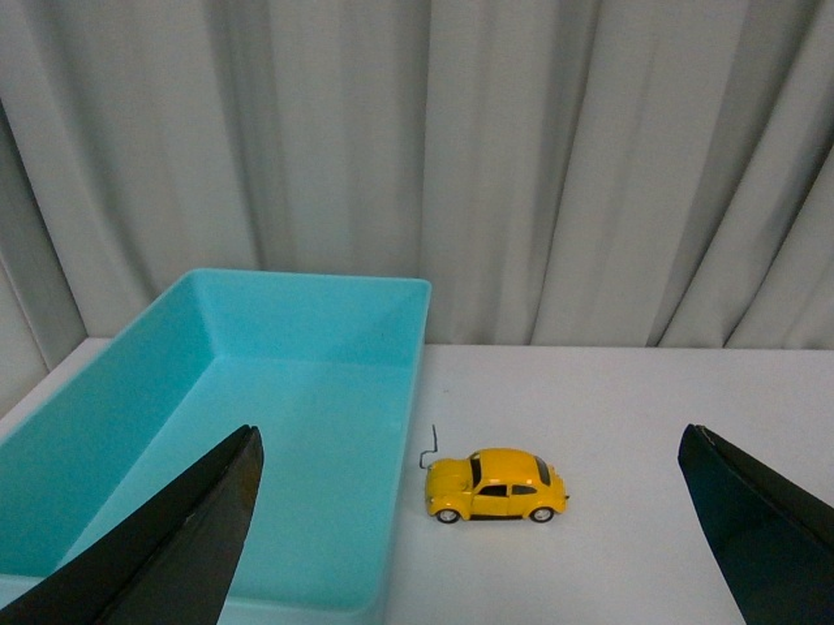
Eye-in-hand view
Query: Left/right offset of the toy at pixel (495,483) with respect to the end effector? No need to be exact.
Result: 48 mm to the right
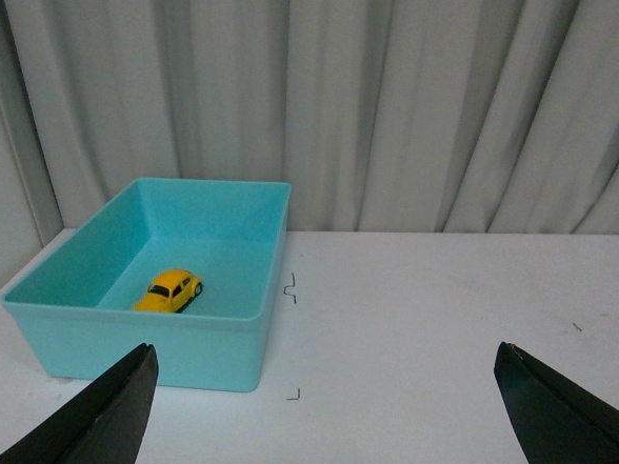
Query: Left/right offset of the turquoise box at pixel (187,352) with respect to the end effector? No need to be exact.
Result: 92 mm to the left
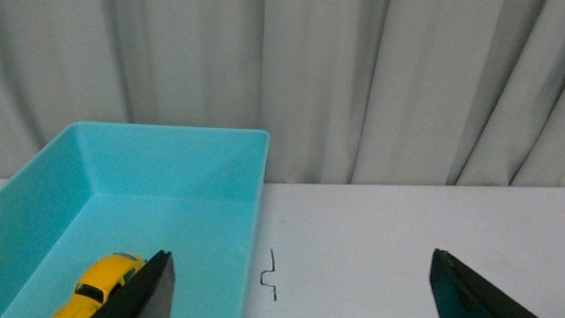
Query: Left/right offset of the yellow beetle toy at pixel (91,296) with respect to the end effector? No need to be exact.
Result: 150 mm to the left
